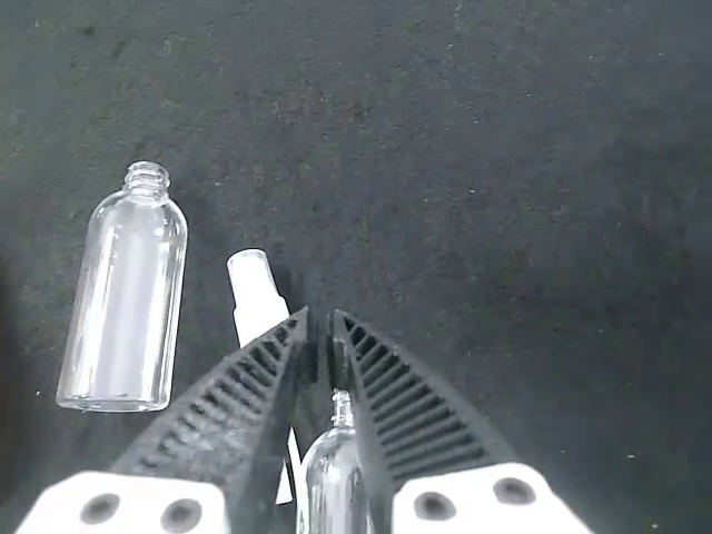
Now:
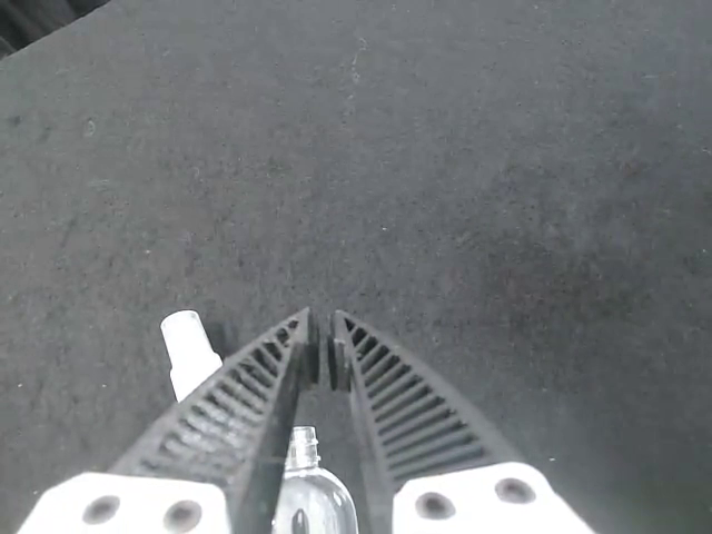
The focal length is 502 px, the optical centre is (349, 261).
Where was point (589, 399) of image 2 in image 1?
[680, 401]
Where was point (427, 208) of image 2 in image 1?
[523, 176]
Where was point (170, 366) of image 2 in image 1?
[234, 305]
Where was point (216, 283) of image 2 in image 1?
[286, 226]
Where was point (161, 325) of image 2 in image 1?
[228, 262]
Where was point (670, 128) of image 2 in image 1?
out of view
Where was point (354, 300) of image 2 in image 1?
[432, 263]
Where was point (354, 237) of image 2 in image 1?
[438, 197]
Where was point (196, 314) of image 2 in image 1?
[264, 254]
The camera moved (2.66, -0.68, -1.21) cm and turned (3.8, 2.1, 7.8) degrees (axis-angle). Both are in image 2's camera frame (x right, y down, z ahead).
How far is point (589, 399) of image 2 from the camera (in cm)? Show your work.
In image 1: (680, 401)
Lens distortion: small
Without the rotation = (680, 401) rotated by (-3.8, -2.1, -7.8) degrees = (678, 389)
Shift in x = 678 - 589 = 89 px
Pixels from centre = 678 - 349 = 329 px
Depth = (focal length * move right - pixels from centre * move ahead) / shift = (502 * 2.66 - 329 * (-1.21)) / 89 = (1335.32 - (-398.09)) / 89 = 1733.41 / 89 = 19.5 cm
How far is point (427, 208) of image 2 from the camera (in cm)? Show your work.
In image 1: (523, 176)
Lens distortion: small
Without the rotation = (523, 176) rotated by (-3.8, -2.1, -7.8) degrees = (490, 190)
Shift in x = 490 - 427 = 63 px
Pixels from centre = 490 - 349 = 141 px
Depth = (focal length * move right - pixels from centre * move ahead) / shift = (502 * 2.66 - 141 * (-1.21)) / 63 = (1335.32 - (-170.61)) / 63 = 1505.93 / 63 = 23.9 cm
